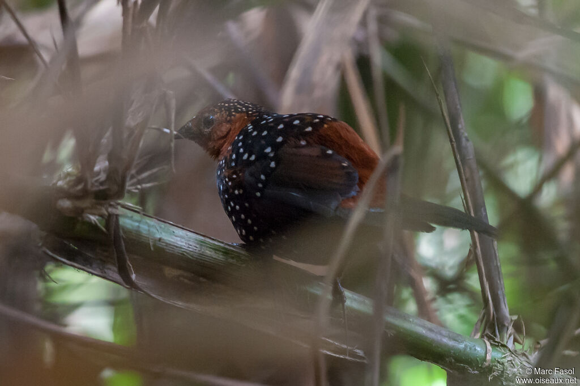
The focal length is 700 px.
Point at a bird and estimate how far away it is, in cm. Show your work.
Position in the image: (298, 173)
Edge pixels: (175, 134), (493, 236)
Size in the image = √((493 - 175)² + (236 - 134)²) = 334 px
True size ≈ 20.2 cm
Distance from the camera = focal length · true size / size in the image = 700 · 20.2 / 334 = 42.3 cm
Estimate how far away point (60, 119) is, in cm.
32.8
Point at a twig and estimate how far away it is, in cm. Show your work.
Position in the image: (474, 198)
Edge pixels: (441, 40), (504, 339)
Size in the image = √((504 - 441)² + (339 - 40)²) = 306 px
True size ≈ 19.5 cm
Distance from the camera = focal length · true size / size in the image = 700 · 19.5 / 306 = 44.6 cm
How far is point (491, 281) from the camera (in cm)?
44.4
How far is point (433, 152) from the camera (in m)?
0.588
